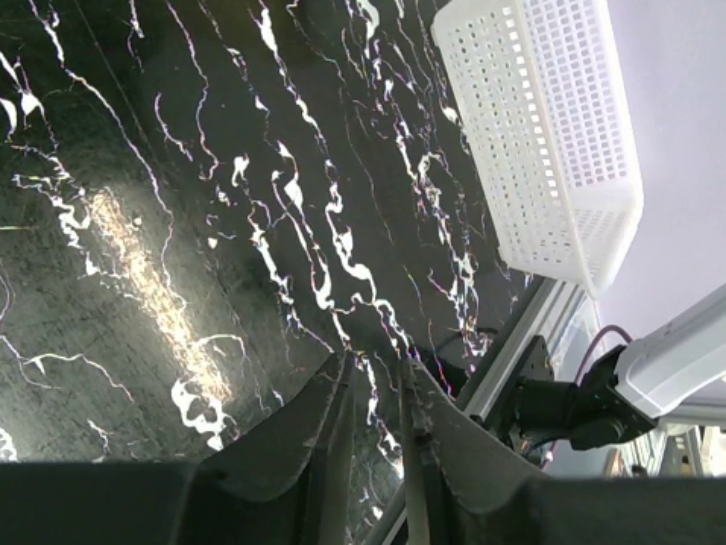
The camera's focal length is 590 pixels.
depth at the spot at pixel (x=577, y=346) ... 826 millimeters
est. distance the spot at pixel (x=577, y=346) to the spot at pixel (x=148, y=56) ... 688 millimeters
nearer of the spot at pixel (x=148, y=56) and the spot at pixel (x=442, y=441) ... the spot at pixel (x=442, y=441)
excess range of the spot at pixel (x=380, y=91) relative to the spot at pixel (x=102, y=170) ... 194 millimeters
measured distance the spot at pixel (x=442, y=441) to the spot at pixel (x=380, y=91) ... 451 millimeters
